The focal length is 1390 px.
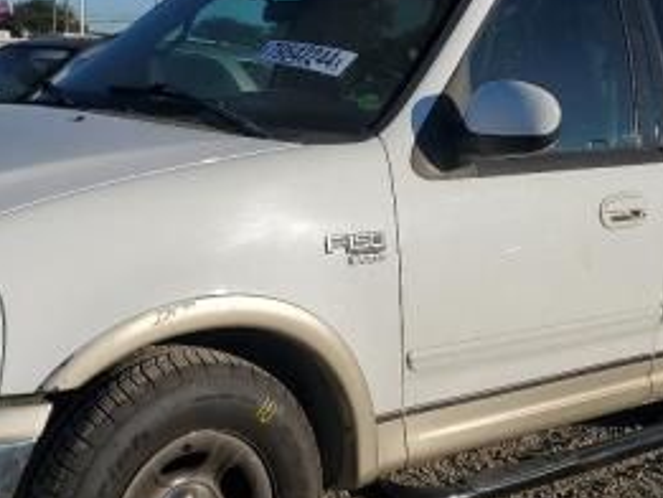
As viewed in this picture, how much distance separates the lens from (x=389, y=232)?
3.59m

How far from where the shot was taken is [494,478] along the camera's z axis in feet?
13.0

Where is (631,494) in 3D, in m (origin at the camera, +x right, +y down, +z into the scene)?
(1.10, 0.90, 5.08)

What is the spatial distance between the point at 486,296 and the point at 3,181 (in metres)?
1.38

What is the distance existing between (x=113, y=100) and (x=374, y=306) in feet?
3.55

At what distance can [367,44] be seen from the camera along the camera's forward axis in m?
4.06

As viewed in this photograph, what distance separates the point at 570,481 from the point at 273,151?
2270 millimetres

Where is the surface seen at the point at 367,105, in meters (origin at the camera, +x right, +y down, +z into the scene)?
(0.10, -0.39, 3.84)

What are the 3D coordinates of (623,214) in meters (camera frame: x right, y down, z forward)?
(0.88, -0.10, 4.22)

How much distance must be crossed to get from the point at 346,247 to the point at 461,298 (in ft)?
1.45

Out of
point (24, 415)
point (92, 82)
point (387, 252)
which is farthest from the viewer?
point (92, 82)

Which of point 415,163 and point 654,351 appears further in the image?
point 654,351

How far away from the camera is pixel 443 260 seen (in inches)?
146

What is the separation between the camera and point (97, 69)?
4437mm

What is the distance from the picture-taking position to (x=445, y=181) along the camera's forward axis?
148 inches

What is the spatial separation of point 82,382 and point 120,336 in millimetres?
132

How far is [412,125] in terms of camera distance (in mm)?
3747

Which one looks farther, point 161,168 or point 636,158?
point 636,158

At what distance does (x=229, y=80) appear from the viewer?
4136mm

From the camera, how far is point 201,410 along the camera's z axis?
3194mm

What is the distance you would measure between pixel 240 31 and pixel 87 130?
0.85m

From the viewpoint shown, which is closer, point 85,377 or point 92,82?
point 85,377

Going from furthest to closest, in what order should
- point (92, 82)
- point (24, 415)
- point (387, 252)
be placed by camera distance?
point (92, 82), point (387, 252), point (24, 415)
